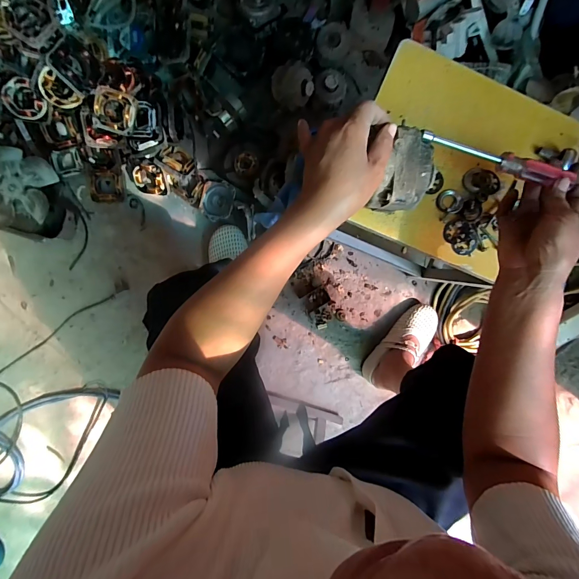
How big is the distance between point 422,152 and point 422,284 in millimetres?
609

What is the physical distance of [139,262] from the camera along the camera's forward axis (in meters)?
0.85

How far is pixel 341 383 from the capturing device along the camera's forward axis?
2.943 feet

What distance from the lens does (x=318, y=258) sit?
869mm

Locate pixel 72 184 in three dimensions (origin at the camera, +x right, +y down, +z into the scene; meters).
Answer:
(-0.541, -0.261, 0.822)

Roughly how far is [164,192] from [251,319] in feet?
2.04

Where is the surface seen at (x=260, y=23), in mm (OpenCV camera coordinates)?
(-64, -591, 733)

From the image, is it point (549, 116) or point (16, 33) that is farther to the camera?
point (16, 33)

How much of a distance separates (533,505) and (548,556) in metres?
0.06

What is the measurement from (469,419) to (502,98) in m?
0.40

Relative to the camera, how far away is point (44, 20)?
0.64 m

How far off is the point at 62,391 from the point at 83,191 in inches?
20.18

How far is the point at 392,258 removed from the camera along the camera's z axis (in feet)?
2.58

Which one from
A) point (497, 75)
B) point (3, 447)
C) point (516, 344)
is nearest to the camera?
point (516, 344)

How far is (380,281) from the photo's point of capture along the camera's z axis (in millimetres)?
885

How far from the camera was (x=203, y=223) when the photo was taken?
0.85 meters

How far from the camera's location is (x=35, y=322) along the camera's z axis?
2.753 feet

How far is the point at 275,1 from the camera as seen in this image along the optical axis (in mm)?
723

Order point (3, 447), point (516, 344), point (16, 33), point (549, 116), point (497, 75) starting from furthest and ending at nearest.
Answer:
point (3, 447) > point (497, 75) > point (16, 33) > point (549, 116) > point (516, 344)

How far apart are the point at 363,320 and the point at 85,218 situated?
762 mm

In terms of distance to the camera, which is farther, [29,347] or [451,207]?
[29,347]

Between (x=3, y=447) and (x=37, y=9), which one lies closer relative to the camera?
(x=37, y=9)

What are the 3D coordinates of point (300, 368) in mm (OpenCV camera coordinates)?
(30, 208, 873)
